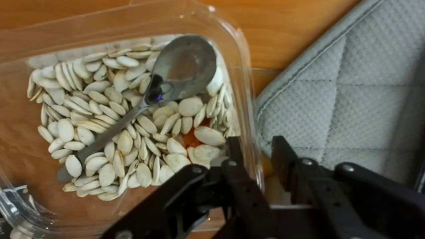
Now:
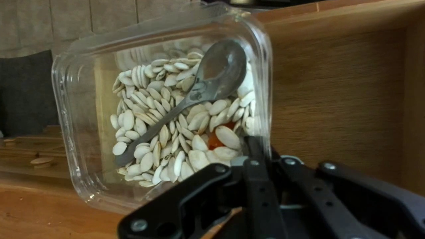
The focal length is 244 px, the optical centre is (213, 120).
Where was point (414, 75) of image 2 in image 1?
out of view
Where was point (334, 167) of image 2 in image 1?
on the gripper
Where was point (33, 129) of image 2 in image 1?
out of view
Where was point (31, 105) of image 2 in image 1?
out of view
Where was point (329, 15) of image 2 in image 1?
out of view
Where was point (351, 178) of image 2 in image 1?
on the gripper
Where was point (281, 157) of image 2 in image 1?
on the gripper
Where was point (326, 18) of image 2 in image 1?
out of view
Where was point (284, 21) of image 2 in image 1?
out of view
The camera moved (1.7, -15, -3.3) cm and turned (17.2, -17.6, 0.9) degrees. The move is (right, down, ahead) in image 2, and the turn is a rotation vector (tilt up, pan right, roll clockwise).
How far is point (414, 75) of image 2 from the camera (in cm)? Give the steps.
Same point in image 1: out of view, so can't triangulate
Estimated depth ≈ 32.0 cm
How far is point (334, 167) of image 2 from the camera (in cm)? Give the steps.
Same point in image 1: it moves with the camera, so can't triangulate
Estimated depth ≈ 11.9 cm
